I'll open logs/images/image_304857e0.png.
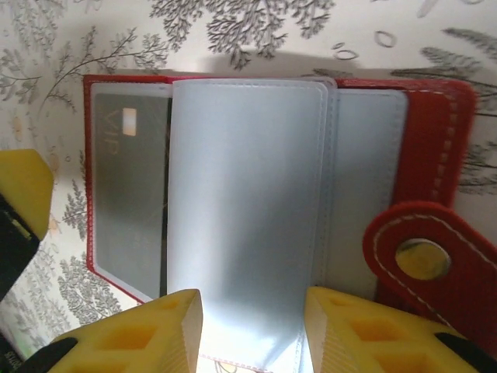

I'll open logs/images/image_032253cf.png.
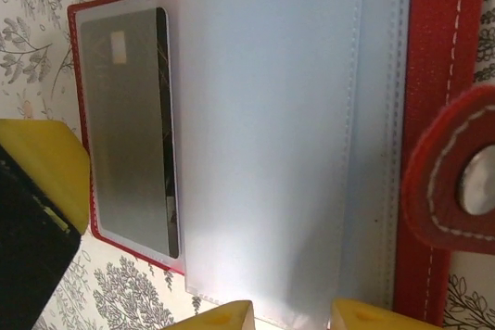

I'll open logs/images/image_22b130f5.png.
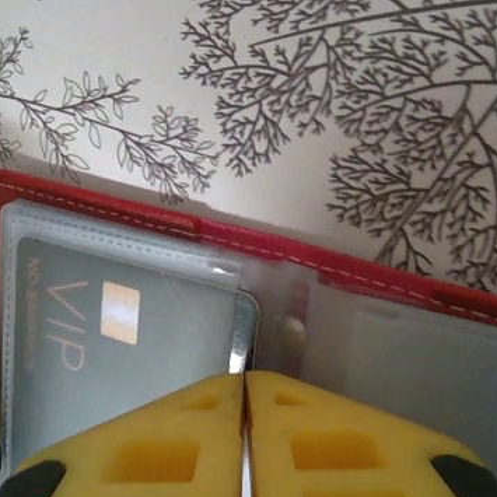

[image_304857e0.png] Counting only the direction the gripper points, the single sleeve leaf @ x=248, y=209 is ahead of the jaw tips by 0.6 inches.
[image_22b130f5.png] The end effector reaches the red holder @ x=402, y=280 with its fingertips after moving 1.0 inches right, 0.9 inches up and 0.1 inches forward.
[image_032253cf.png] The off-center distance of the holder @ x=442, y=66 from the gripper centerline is 1.2 inches right.
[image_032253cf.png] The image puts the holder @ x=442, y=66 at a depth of 2.8 inches.
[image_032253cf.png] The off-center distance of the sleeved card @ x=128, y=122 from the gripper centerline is 2.4 inches left.
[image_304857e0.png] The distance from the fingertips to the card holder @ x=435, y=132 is 2.7 inches.
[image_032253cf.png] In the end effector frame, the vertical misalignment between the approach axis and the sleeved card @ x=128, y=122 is 1.3 inches up.
